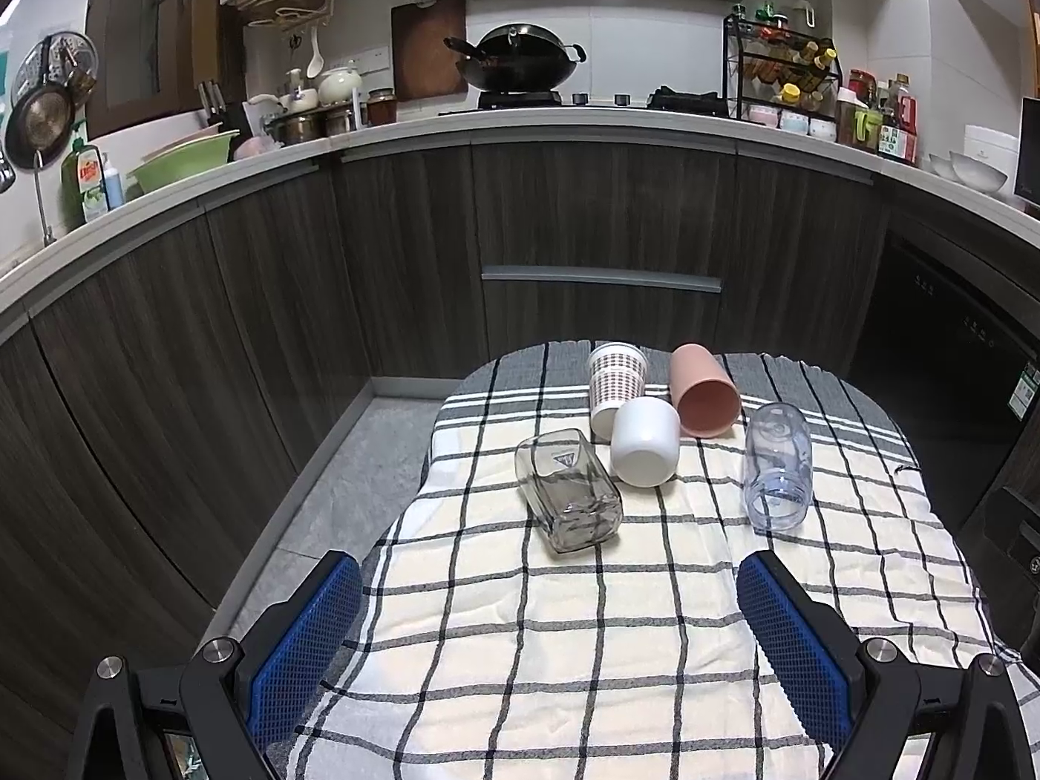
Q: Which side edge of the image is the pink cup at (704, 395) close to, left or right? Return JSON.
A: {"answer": "right"}
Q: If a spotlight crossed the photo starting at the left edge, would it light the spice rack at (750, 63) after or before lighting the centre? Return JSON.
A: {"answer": "after"}
